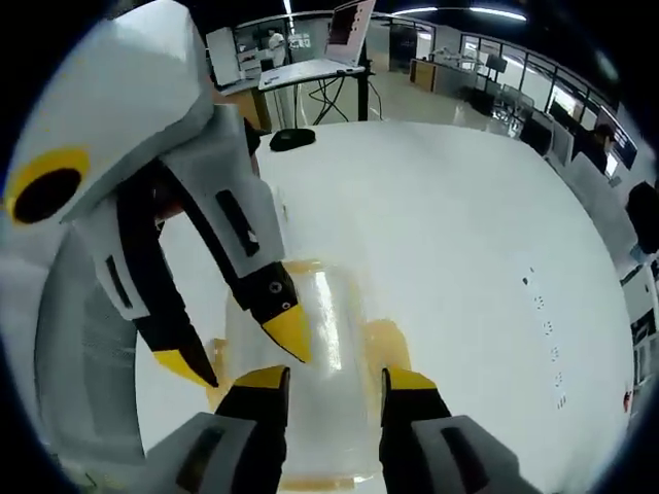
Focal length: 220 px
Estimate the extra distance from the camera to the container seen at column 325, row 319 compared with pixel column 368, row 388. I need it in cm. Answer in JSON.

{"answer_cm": 4.1}

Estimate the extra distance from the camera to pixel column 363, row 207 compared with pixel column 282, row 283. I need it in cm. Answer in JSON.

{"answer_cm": 21.6}

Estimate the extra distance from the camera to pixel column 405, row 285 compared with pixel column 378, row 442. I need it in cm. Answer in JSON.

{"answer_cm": 8.5}

